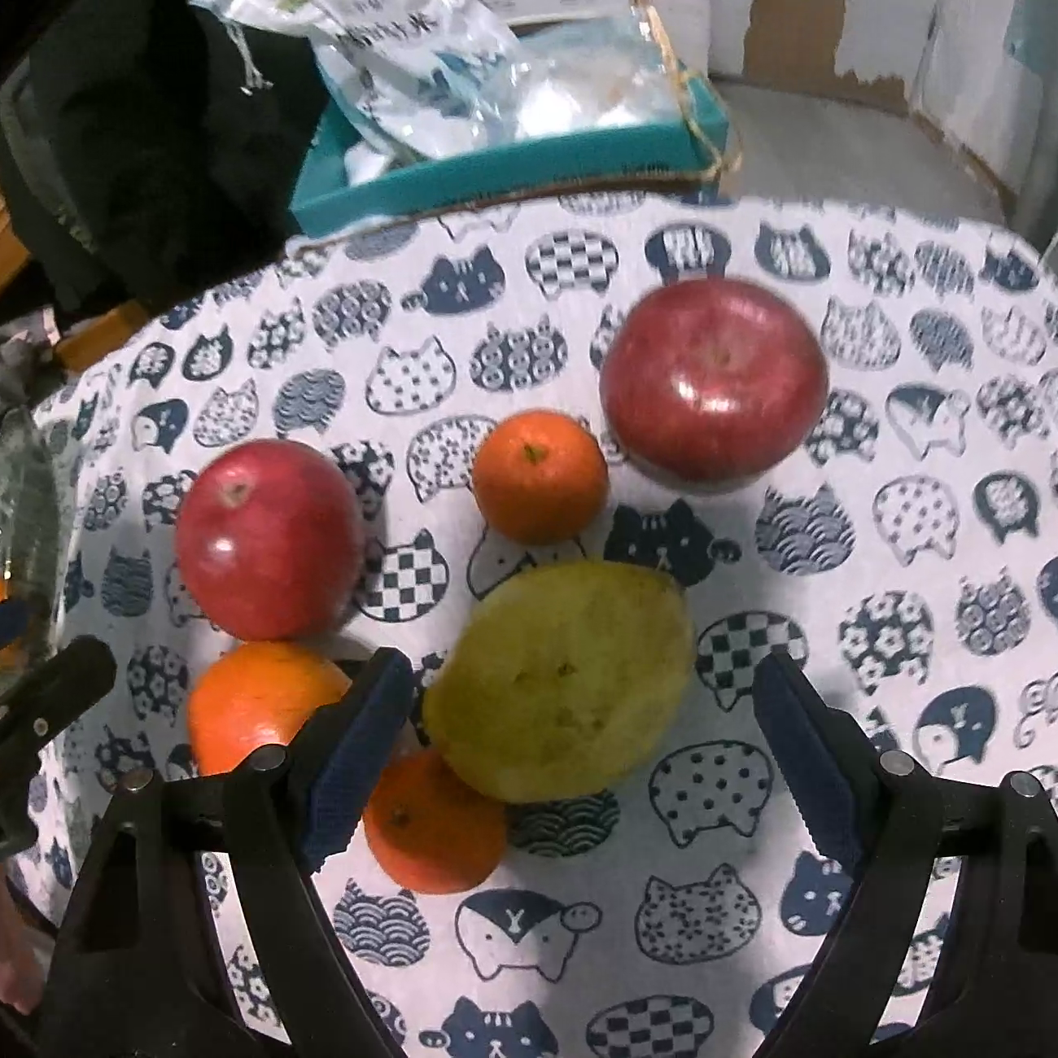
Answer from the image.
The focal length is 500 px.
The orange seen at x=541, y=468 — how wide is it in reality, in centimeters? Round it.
The orange seen at x=541, y=468 measures 4 cm across.
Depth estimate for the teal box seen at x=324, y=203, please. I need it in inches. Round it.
From the lens, the teal box seen at x=324, y=203 is about 11 in away.
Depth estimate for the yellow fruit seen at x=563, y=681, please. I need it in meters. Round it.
The depth of the yellow fruit seen at x=563, y=681 is 0.11 m.
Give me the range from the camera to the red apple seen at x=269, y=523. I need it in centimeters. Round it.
The distance from the camera to the red apple seen at x=269, y=523 is 13 cm.
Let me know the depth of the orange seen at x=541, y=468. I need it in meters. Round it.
The camera sees the orange seen at x=541, y=468 at a depth of 0.15 m.
